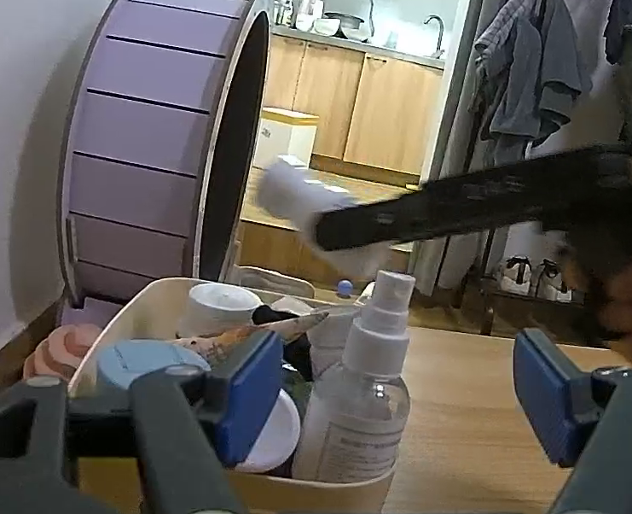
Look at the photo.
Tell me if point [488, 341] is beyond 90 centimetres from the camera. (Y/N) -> N.
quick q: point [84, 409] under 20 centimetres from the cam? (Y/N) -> Y.
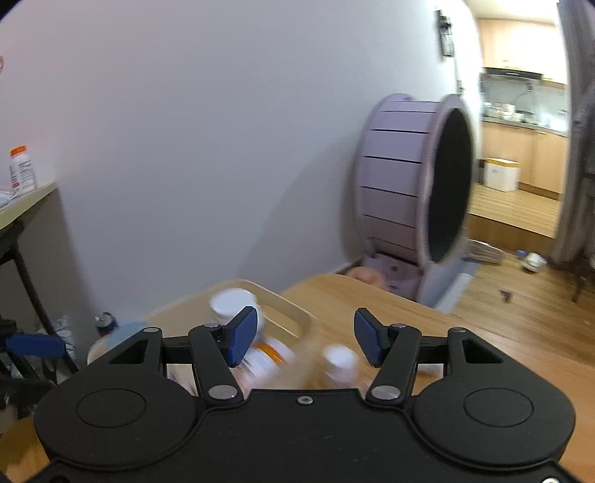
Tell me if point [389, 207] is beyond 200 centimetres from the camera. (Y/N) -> N.
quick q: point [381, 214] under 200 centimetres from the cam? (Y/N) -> Y.
